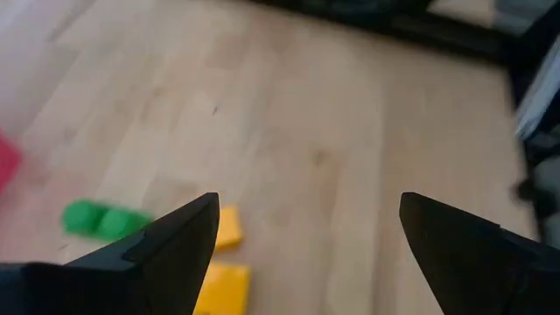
Question: How much should the claw move across and up or down to aim at the yellow block seen at <230, 234>? In centimetres, please.
Answer: Move the gripper 5.6 centimeters to the left and 9.2 centimeters down.

Question: Camera view: the red block seen at <10, 156> left or right of the gripper?
Answer: Should be left.

Question: Compute the distance along the gripper's forward axis from the finger tips to the red block seen at <10, 156>. In centimetres, please.
Answer: Looks like 15.2 centimeters.

Question: How far does the camera sit from the yellow block seen at <230, 234>? In centimetres, please.
Answer: Its depth is about 25.0 centimeters.

